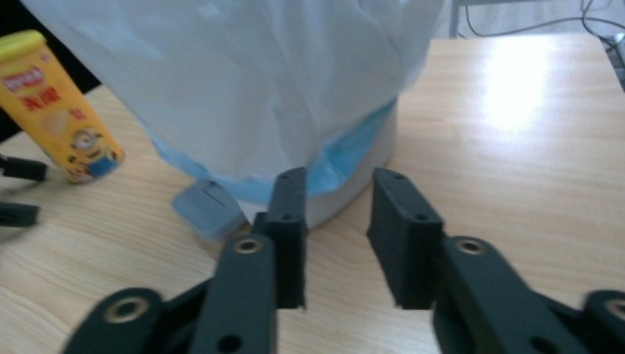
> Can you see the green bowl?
Nope
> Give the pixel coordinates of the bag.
<243, 81>
